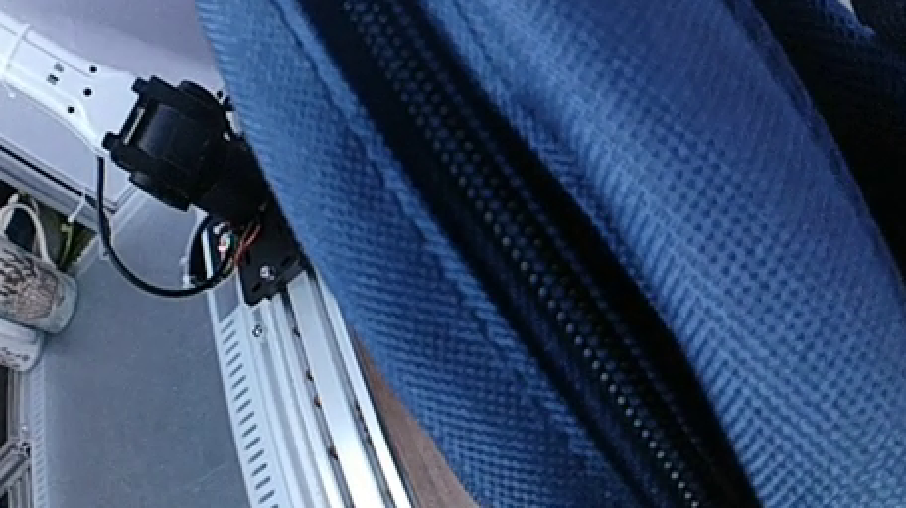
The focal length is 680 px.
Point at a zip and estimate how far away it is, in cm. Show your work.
Position in the image: (591, 326)
Edge pixels: (435, 209), (526, 148)
Apparent span = √((526 - 435)² + (209 - 148)²) = 110 px
Physical span ≈ 1.1 cm
Depth = focal length × physical span / apparent span = 680 × 1.1 / 110 = 6.8 cm
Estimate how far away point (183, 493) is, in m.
0.452
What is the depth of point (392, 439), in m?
0.387
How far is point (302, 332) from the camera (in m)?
0.467
